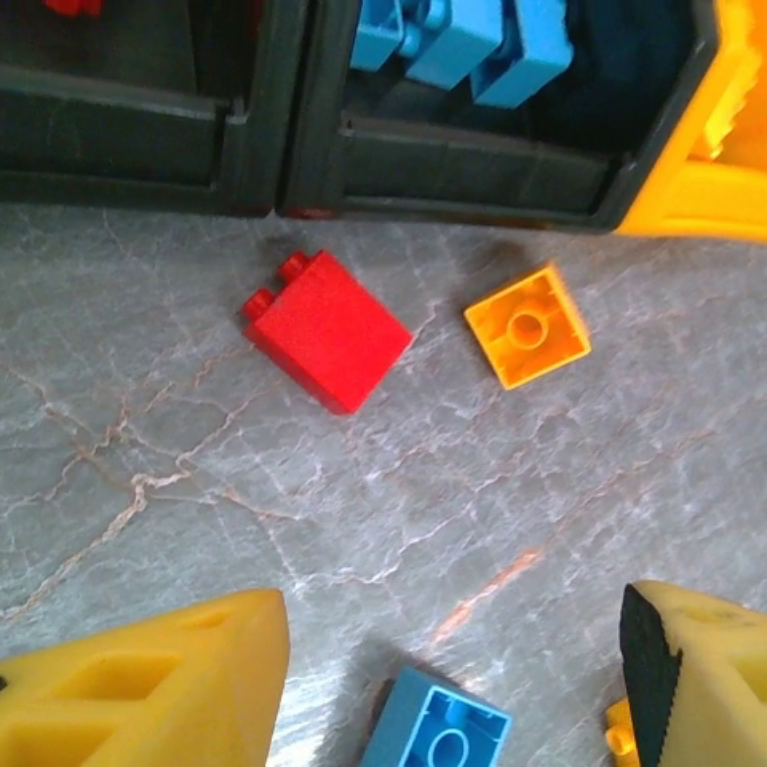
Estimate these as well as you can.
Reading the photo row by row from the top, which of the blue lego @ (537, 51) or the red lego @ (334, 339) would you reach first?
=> the blue lego
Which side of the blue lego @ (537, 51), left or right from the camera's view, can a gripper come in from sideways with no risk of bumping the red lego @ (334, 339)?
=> right
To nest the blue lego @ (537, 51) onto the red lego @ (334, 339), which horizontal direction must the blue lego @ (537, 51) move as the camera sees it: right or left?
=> left
